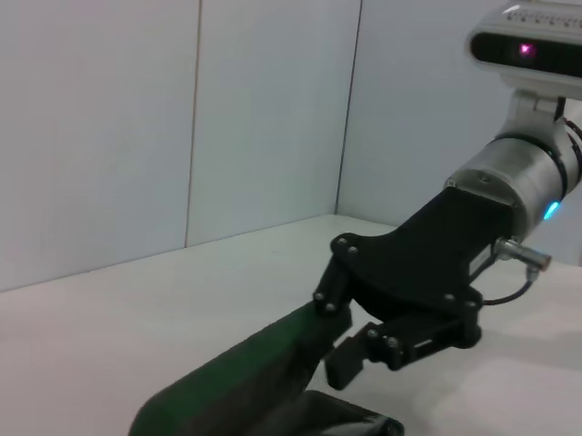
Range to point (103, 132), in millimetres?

Around 526 millimetres.

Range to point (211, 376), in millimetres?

Around 231 millimetres.

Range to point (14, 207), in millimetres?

Around 471 millimetres.

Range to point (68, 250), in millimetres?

Around 527 millimetres.

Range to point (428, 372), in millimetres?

Around 427 millimetres.

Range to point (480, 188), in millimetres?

Around 341 millimetres.

